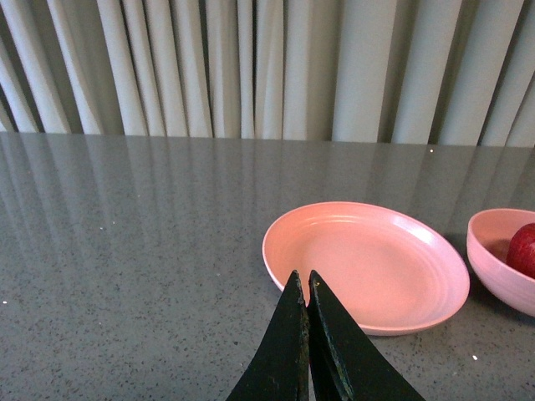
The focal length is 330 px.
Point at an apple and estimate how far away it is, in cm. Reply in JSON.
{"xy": [521, 254], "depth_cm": 30.8}
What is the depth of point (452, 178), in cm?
56.7
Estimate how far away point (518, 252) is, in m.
0.311
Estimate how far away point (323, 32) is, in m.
0.611
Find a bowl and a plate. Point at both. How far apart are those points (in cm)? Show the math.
Bowl: at (493, 227), depth: about 35.3 cm
Plate: at (398, 277), depth: about 33.0 cm
Gap in the image plane: about 12.1 cm
Depth gap = 35.3 - 33.0 = 2.3 cm
Distance = sqrt(gap in the image plane^2 + depth gap^2) = sqrt(12.1^2 + 2.3^2) = 12.3 cm
